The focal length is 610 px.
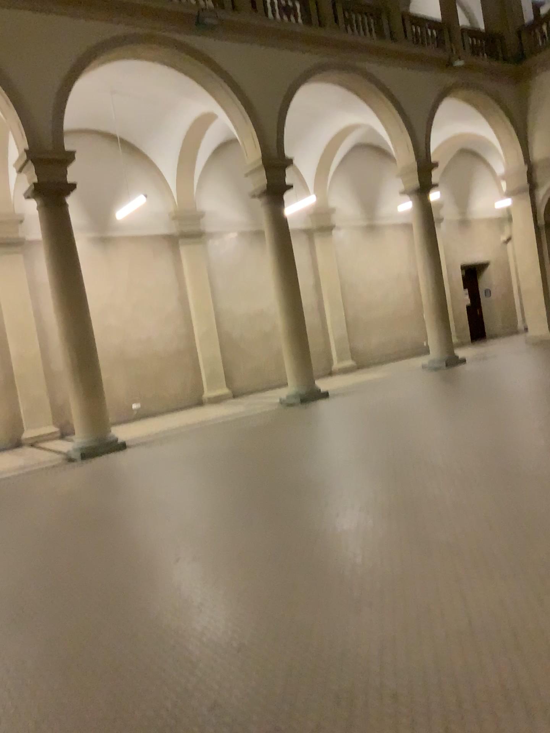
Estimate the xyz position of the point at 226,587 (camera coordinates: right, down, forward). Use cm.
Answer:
(-28, 136, 363)

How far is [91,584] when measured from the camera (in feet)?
13.1

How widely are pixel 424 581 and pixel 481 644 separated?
27.7 inches

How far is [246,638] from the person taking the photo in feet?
9.73

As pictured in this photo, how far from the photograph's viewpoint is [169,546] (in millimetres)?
4539

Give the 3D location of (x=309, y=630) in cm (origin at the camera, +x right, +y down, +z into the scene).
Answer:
(17, 131, 295)

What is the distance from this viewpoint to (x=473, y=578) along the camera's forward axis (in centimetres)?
325

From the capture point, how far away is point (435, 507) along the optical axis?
14.6 ft

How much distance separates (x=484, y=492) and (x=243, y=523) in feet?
6.07

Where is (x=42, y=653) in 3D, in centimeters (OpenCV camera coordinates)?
(-118, 151, 313)

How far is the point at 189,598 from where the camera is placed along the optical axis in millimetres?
3543

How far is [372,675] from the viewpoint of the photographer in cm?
249

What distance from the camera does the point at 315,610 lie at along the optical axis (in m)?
3.15

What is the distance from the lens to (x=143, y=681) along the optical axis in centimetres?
271
